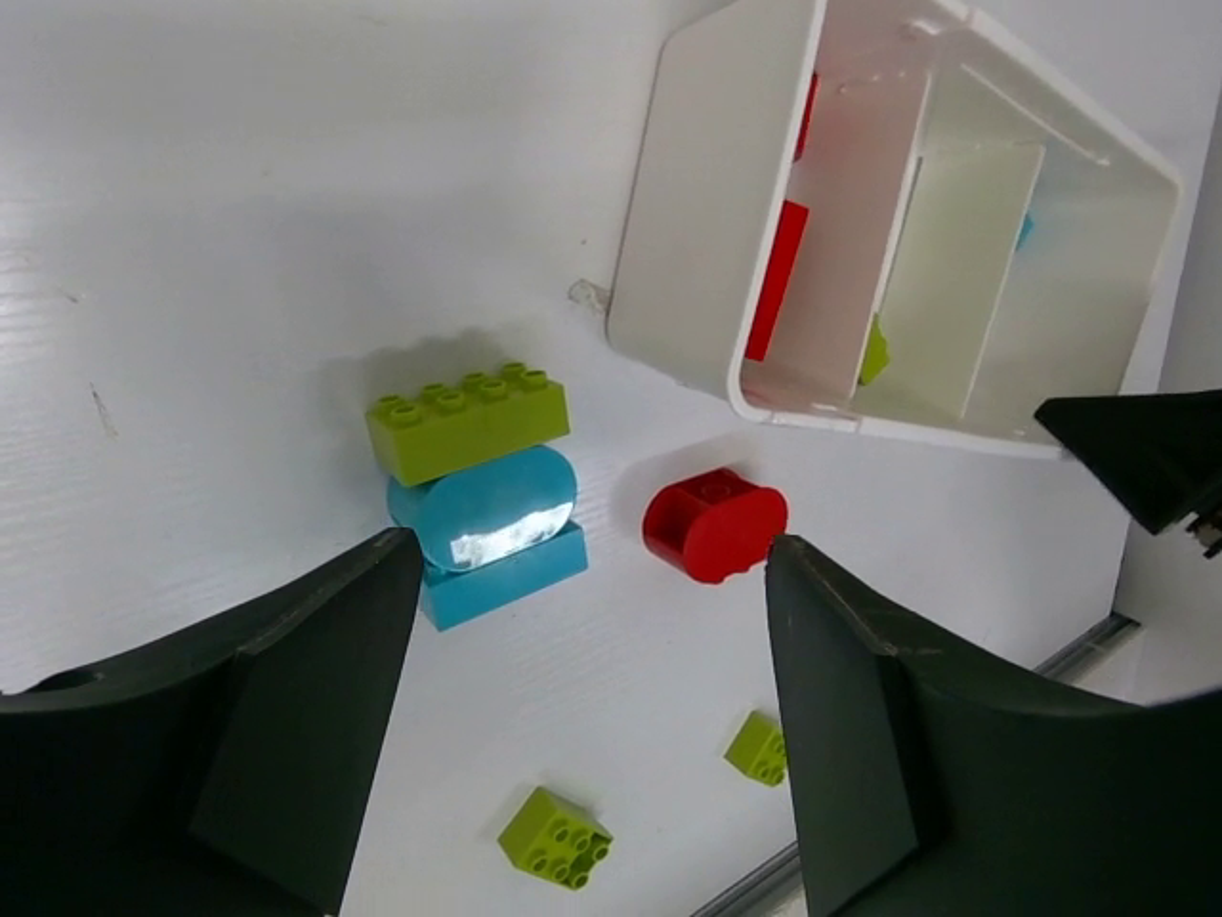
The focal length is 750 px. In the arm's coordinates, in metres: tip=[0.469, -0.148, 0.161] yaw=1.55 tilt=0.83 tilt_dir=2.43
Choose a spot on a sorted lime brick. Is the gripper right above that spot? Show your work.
Sorted lime brick: at (443, 430)
Where the gripper would land: (388, 434)
Error right in the picture ≈ 0.017 m
Error up in the picture ≈ 0.000 m
Picture right, in the arm's axes = (cos(yaw), sin(yaw)) = (cos(1.55), sin(1.55)) = (0.021, 1.000)
Picture up, in the arm's axes = (-sin(yaw), cos(yaw)) = (-1.000, 0.021)
Move = error right * picture right + error up * picture up = 0.017 * (0.021, 1.000) + 0.000 * (-1.000, 0.021) = (0.000, 0.017) m
New position = tip + move = (0.469, -0.148) + (0.000, 0.017) = (0.469, -0.131) m
Length of the move = sqrt(0.000^2 + 0.017^2) = 0.017 m
Lined up (within 0.02 m)? 0.017 < 0.02, so yes
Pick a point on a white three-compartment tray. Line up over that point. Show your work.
White three-compartment tray: at (948, 134)
Where the gripper would land: (388, 434)
Error right in the picture ≈ 0.255 m
Error up in the picture ≈ 0.109 m
Picture right, in the arm's axes = (cos(yaw), sin(yaw)) = (cos(1.55), sin(1.55)) = (0.021, 1.000)
Picture up, in the arm's axes = (-sin(yaw), cos(yaw)) = (-1.000, 0.021)
Move = error right * picture right + error up * picture up = 0.255 * (0.021, 1.000) + 0.109 * (-1.000, 0.021) = (-0.104, 0.257) m
New position = tip + move = (0.469, -0.148) + (-0.104, 0.257) = (0.365, 0.109) m
Length of the move = sqrt((-0.104)^2 + 0.257^2) = 0.277 m
Already lined up (within 0.02 m)? 0.277 >= 0.02, so no
